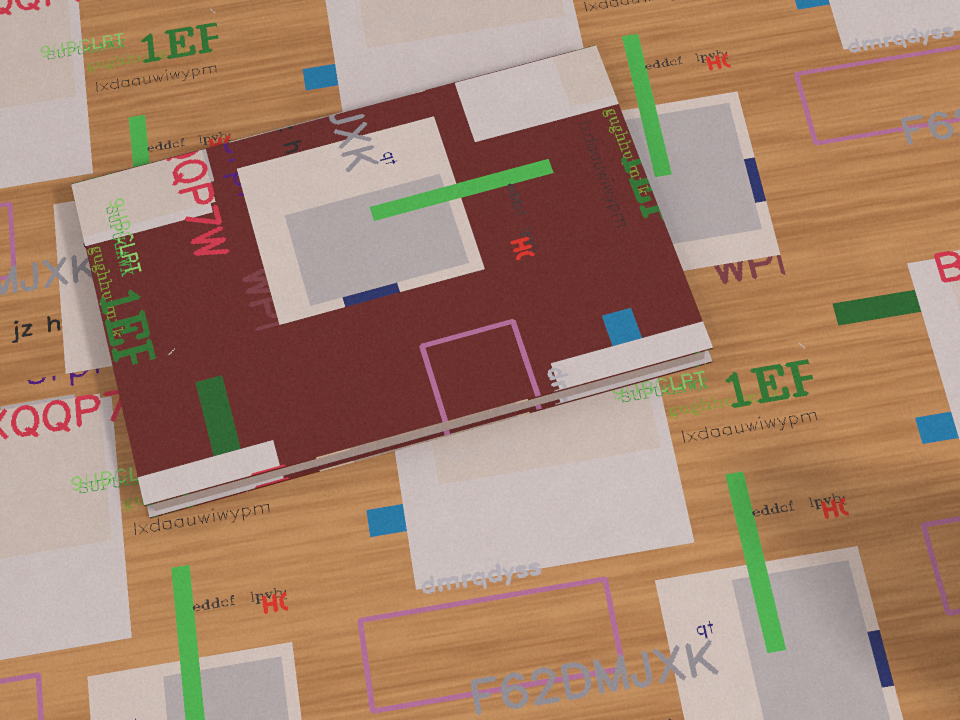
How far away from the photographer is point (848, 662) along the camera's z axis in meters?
0.639

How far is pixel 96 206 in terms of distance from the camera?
2.367 feet

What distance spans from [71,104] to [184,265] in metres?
0.084

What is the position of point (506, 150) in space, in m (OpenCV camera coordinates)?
(0.008, -0.067, 0.722)

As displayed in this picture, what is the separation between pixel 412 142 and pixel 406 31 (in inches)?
2.10

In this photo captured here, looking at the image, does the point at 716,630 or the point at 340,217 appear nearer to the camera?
the point at 716,630

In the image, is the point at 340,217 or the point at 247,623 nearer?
the point at 247,623

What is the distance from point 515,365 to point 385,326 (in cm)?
4.3

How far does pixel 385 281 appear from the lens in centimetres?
70.1

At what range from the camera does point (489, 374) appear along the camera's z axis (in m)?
0.682

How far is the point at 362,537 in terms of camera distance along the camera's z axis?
66.8cm

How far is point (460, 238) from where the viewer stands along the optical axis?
2.318 ft

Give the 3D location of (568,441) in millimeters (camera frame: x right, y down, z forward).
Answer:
(27, 25, 679)

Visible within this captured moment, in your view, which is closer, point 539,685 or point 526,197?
point 539,685

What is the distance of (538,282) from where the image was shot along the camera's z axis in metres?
0.697

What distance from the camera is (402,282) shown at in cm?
70.0

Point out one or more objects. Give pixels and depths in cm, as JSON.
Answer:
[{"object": "book", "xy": [382, 279], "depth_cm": 70.1}]

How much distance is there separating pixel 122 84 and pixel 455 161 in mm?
121
